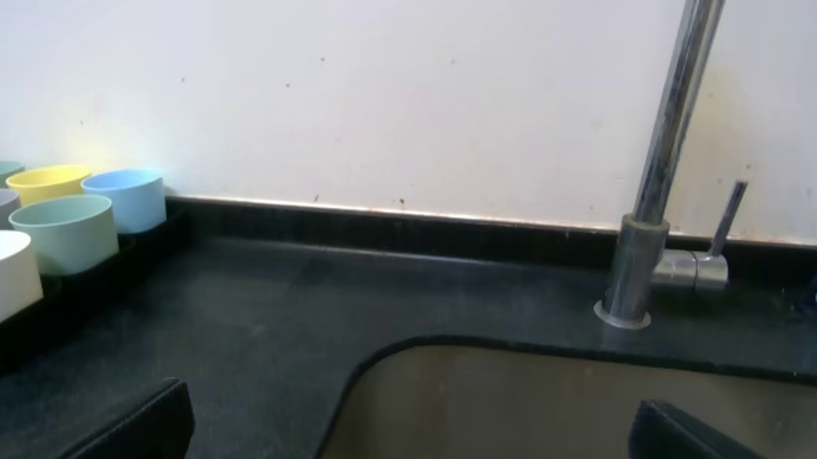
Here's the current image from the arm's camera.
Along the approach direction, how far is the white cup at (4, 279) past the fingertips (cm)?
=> 20.2 centimeters
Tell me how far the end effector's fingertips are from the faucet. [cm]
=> 32.6 centimeters
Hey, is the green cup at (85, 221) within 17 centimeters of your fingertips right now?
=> no
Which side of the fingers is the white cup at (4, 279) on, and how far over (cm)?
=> 29.6 centimeters left
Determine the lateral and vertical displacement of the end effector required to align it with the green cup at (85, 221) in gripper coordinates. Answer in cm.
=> 28.4 centimeters left / 8.1 centimeters down
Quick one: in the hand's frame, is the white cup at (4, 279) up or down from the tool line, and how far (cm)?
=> 9.3 centimeters down
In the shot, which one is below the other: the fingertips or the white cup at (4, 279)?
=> the fingertips
